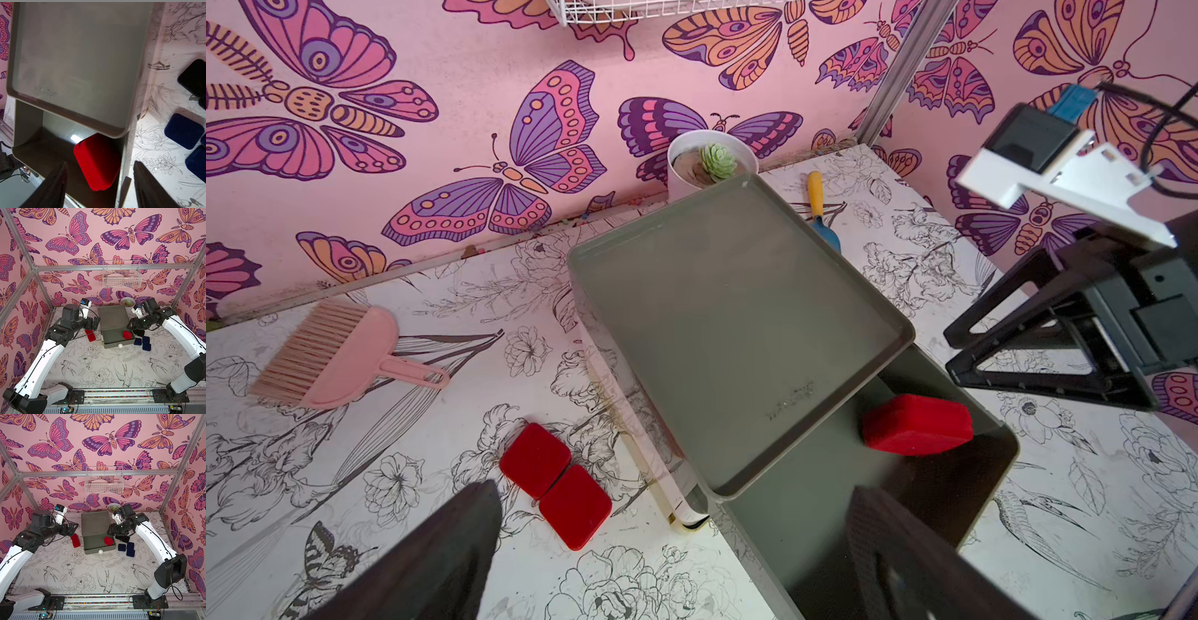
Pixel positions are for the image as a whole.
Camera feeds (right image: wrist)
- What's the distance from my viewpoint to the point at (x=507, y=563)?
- About 0.353 m from the camera.
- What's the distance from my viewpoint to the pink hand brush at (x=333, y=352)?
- About 0.405 m from the camera.
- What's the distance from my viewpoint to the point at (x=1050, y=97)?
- About 0.570 m from the camera.
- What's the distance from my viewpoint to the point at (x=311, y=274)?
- About 0.446 m from the camera.
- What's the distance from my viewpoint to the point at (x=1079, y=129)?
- About 0.182 m from the camera.
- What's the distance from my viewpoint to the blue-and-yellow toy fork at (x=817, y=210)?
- About 0.642 m from the camera.
